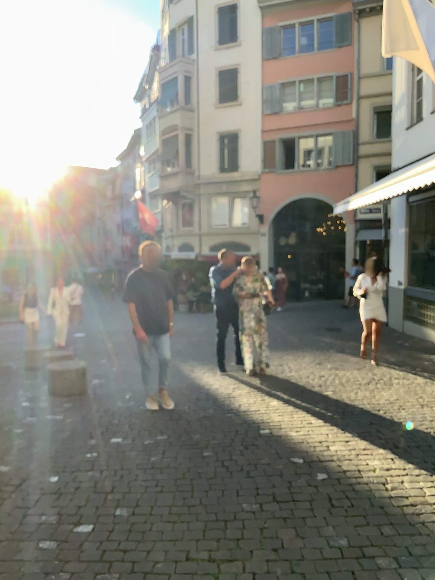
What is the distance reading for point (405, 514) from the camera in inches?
110

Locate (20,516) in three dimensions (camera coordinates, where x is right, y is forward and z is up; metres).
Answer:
(-1.15, 2.88, -1.37)

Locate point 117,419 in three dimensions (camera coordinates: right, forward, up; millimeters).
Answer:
(-967, 4801, -1328)

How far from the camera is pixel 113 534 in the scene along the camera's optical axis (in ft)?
8.74

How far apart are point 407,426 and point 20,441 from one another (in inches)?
133

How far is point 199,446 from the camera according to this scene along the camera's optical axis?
4.04 m

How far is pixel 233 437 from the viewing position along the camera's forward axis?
4.23 meters

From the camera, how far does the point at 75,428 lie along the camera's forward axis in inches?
178

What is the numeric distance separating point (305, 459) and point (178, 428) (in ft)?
4.37

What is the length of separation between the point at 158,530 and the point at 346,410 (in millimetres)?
2759

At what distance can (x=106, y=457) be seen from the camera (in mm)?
3820

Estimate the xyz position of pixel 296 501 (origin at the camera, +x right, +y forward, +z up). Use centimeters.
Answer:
(49, 300, -133)

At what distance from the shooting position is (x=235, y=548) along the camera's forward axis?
2510 millimetres

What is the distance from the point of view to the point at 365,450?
12.5ft

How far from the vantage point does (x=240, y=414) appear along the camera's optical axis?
193 inches
